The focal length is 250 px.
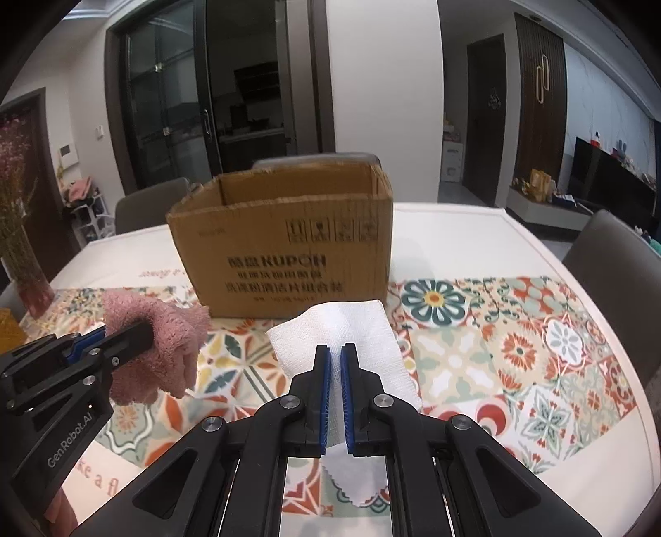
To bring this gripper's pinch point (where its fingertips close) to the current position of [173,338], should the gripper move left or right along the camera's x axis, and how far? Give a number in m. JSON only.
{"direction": "left", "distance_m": 0.097}

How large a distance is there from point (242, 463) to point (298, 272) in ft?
0.702

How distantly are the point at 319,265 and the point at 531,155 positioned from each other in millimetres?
2686

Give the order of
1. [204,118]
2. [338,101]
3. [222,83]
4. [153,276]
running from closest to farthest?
[153,276], [338,101], [204,118], [222,83]

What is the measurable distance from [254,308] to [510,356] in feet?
1.016

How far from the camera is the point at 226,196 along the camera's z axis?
0.348 m

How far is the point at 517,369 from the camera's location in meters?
0.219

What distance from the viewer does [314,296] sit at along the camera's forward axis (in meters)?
0.276

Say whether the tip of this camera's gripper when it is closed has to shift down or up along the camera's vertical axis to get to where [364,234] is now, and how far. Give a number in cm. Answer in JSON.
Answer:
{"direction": "up", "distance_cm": 8.1}

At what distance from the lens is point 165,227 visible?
609 millimetres

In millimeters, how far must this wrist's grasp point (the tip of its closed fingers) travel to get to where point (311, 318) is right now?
27

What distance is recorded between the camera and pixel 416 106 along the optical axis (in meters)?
1.041

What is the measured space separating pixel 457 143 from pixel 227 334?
11.974 feet

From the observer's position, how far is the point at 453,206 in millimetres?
558

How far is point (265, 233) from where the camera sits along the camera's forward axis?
22.8 cm

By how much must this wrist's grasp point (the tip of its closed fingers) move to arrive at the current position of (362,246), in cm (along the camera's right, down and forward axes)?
(2.5, -7.1, 10.3)

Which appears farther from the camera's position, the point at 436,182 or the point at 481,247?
the point at 436,182

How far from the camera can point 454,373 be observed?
0.231 meters

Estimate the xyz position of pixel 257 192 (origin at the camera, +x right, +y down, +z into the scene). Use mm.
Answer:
(-112, -135, 344)

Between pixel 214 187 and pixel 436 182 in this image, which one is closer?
pixel 214 187

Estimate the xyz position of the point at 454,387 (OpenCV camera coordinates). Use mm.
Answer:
(119, 102, 219)

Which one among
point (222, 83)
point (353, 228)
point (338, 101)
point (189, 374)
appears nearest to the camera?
point (189, 374)

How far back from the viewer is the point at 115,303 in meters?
0.113

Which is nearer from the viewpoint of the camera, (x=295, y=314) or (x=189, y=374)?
(x=189, y=374)

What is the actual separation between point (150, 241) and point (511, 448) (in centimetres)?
80.5

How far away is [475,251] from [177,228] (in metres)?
0.457

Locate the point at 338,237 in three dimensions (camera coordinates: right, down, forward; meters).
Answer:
(0.003, -0.043, 0.227)
